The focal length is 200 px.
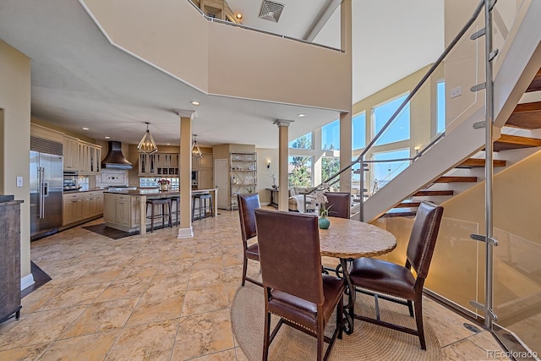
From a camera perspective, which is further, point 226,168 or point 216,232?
point 226,168

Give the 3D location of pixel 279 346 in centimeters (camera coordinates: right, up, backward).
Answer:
(7, -126, -155)

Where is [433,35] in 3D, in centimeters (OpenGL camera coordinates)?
(396, 352, -496)

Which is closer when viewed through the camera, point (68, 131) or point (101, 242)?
point (101, 242)

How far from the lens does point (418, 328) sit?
1494mm

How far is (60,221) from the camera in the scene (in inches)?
181

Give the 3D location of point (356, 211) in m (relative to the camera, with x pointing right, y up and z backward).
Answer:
(1.49, -0.54, -3.53)

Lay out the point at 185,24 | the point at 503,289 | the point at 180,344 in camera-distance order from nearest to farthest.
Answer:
1. the point at 180,344
2. the point at 503,289
3. the point at 185,24

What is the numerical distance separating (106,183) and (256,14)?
744 centimetres

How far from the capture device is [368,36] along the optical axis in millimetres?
5098

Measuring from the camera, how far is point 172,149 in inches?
352

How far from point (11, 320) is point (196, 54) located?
12.0ft

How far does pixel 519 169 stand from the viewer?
2502 millimetres

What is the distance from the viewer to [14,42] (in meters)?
2.16

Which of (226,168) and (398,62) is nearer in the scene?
(398,62)

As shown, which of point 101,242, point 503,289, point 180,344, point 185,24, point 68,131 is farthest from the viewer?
point 68,131

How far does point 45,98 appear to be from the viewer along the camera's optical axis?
3627 mm

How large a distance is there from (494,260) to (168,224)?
5796mm

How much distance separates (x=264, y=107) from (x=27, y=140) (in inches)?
132

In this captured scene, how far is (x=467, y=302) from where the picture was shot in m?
2.52

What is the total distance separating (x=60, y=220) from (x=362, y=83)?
965cm

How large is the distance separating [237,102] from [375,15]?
12.2 feet

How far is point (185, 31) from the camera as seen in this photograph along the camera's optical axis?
2.99m
